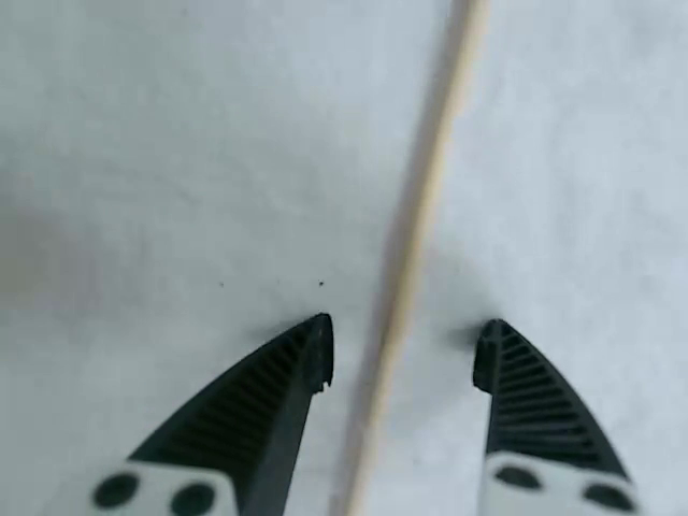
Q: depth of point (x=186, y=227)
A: 13.6 centimeters
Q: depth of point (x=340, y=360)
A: 14.9 centimeters
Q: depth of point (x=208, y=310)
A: 14.4 centimeters
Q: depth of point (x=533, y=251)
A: 13.7 centimeters
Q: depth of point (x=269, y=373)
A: 10.7 centimeters
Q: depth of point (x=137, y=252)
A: 13.9 centimeters
